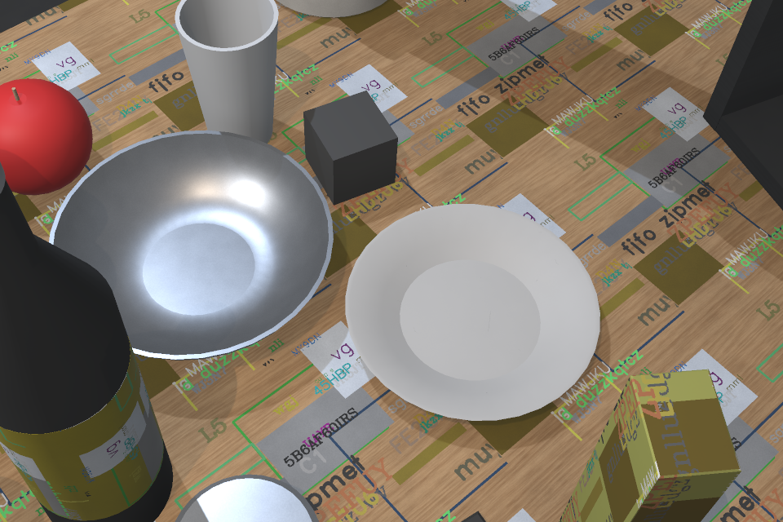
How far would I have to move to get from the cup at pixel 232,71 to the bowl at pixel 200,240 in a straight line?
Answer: 119 millimeters
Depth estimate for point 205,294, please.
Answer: 683 millimeters
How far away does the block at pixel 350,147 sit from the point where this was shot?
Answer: 701 millimeters
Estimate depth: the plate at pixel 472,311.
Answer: 683 millimeters
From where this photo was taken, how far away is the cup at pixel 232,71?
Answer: 676 millimeters
